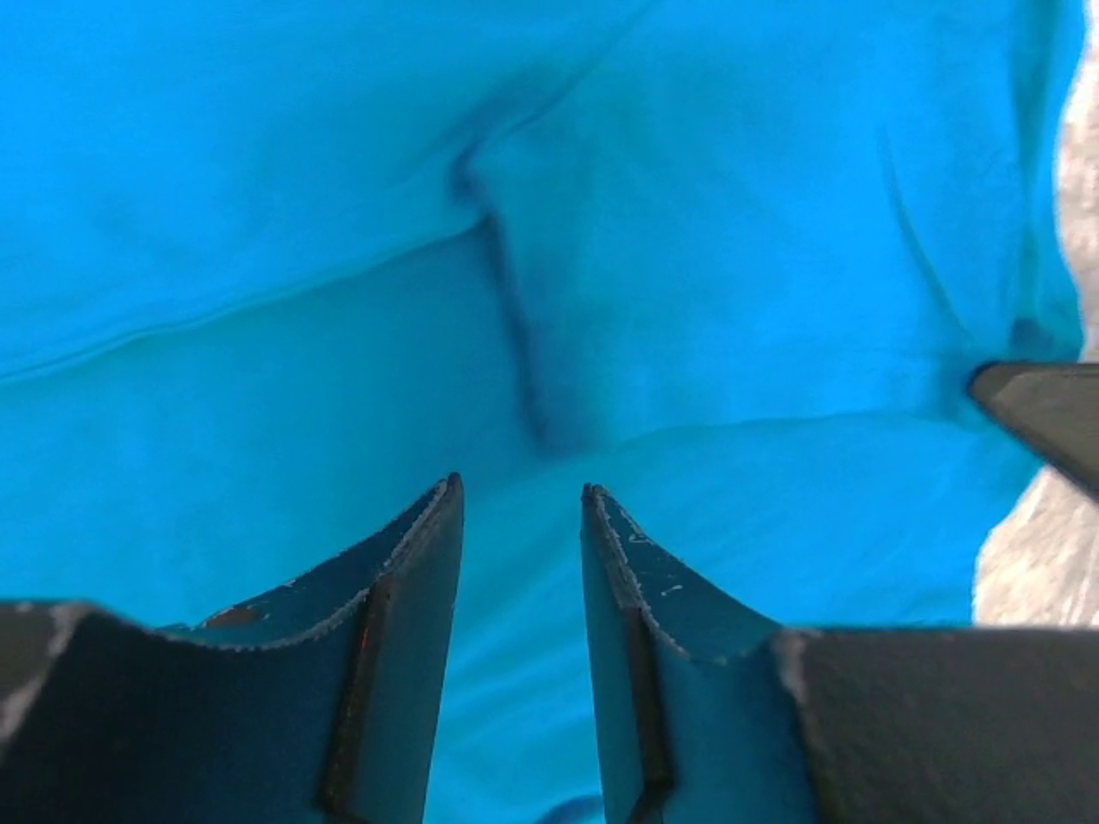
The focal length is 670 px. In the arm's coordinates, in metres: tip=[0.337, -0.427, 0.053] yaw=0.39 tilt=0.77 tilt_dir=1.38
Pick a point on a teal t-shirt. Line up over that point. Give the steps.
Teal t-shirt: at (692, 256)
Going straight down, the gripper lands at: (470, 456)
Offset right in the image ≈ 0.063 m
Offset up in the image ≈ 0.051 m
Image right, in the arm's axes = (cos(yaw), sin(yaw)) = (cos(0.39), sin(0.39)) = (0.925, 0.380)
Image up, in the arm's axes = (-sin(yaw), cos(yaw)) = (-0.380, 0.925)
Move = offset right × image right + offset up × image up = 0.063 × (0.925, 0.380) + 0.051 × (-0.380, 0.925) = (0.039, 0.071) m
New position = tip + move = (0.337, -0.427) + (0.039, 0.071) = (0.376, -0.356) m
Distance to move = √(0.039² + 0.071²) = 0.081 m
Lined up to begin with (within 0.02 m)? 0.081 ≥ 0.02, so no
